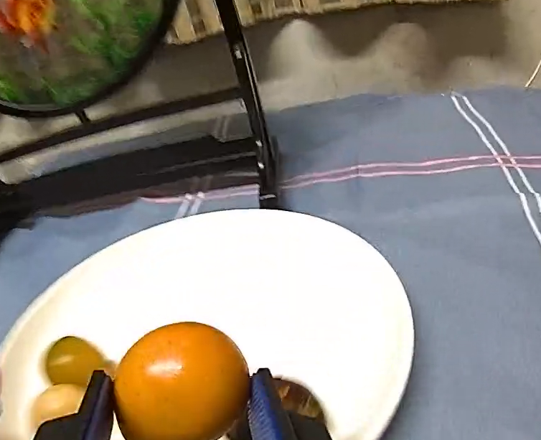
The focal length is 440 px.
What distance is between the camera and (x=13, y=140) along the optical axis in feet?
3.92

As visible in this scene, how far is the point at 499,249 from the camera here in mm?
274

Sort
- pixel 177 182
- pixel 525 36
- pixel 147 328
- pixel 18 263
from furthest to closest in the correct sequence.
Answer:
pixel 525 36
pixel 177 182
pixel 18 263
pixel 147 328

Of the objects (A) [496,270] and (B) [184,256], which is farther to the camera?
(B) [184,256]

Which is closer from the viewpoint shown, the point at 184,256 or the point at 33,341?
the point at 33,341

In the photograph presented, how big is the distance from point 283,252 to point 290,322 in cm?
5.8

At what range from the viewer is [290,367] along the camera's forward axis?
0.767 feet

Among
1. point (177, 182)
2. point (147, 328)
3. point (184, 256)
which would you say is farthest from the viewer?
point (177, 182)

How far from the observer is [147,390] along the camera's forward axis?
0.10 metres

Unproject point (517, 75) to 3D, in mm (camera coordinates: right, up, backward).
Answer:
(606, 354, -903)

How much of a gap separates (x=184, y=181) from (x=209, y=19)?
517 mm

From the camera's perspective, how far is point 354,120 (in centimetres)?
50.1

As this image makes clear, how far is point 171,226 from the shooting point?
34.4cm

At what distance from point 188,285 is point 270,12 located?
79.0 cm

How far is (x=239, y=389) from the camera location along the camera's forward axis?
0.11 m

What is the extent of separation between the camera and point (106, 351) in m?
0.27

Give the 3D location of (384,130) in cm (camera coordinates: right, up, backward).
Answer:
(12.5, 9.6, -45.8)

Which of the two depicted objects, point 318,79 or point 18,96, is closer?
point 18,96

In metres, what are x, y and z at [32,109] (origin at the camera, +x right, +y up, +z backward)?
(-0.239, 0.121, -0.399)

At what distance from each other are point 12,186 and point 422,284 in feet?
1.50

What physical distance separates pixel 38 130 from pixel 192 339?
1285 mm

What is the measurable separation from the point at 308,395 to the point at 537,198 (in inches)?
9.74

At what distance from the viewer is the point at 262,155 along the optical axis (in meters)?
0.38
